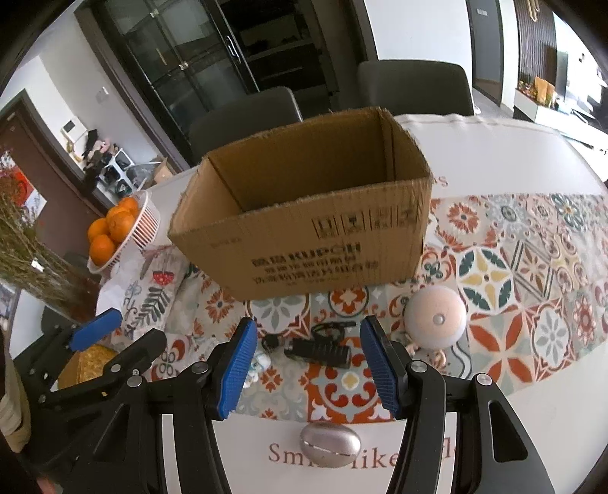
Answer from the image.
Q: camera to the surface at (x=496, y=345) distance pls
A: 0.190 m
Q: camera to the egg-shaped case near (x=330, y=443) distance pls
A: 0.174 m
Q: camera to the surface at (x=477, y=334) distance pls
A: 0.206 m
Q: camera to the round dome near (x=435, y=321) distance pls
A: 0.202 m
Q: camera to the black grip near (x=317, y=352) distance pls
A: 0.229 m
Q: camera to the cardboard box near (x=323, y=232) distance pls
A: 0.183 m
